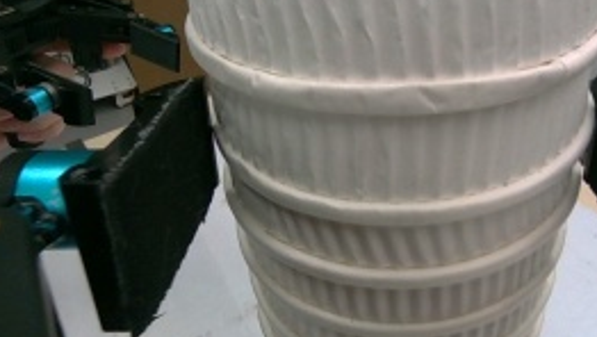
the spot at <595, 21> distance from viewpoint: 0.062 meters
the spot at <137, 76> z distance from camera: 1.942 meters
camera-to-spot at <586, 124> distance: 0.076 meters
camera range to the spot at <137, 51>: 0.340 meters
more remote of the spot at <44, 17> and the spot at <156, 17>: the spot at <156, 17>
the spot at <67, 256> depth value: 0.491 meters
